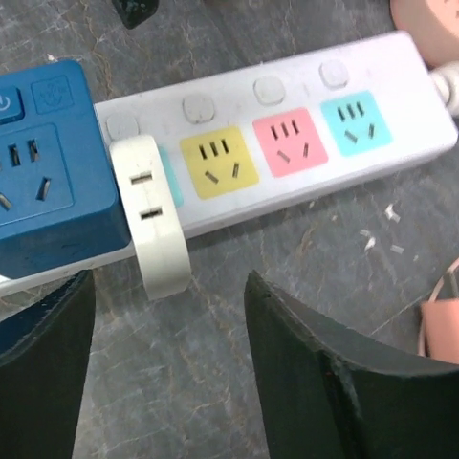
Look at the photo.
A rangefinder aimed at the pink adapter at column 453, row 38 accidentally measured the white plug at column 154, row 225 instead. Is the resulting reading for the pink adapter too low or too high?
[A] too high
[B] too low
[B] too low
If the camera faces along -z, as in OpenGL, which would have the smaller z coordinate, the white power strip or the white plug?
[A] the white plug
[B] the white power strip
[B] the white power strip
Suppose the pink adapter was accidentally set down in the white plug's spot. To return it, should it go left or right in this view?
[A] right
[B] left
[A] right
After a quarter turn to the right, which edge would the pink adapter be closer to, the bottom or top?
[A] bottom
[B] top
[A] bottom
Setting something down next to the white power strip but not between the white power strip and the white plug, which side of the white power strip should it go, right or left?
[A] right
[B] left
[A] right
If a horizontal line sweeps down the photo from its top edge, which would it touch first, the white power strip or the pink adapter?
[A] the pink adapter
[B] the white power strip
[A] the pink adapter
